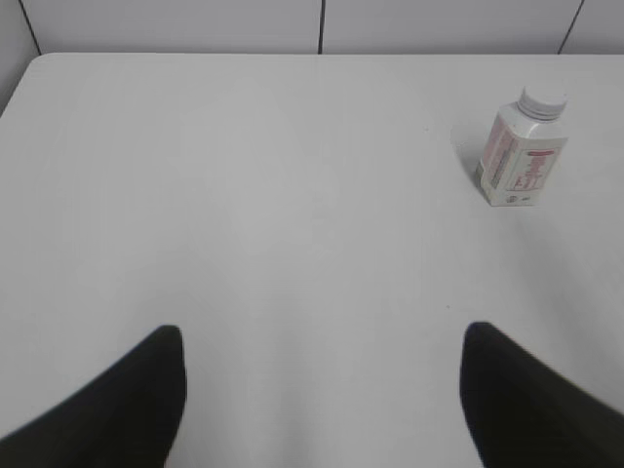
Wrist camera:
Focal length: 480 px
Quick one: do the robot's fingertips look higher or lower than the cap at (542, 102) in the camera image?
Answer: The robot's fingertips are lower in the camera image.
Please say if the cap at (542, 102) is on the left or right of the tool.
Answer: Right, I think.
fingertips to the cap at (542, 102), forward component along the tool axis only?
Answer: Estimated 294 mm.
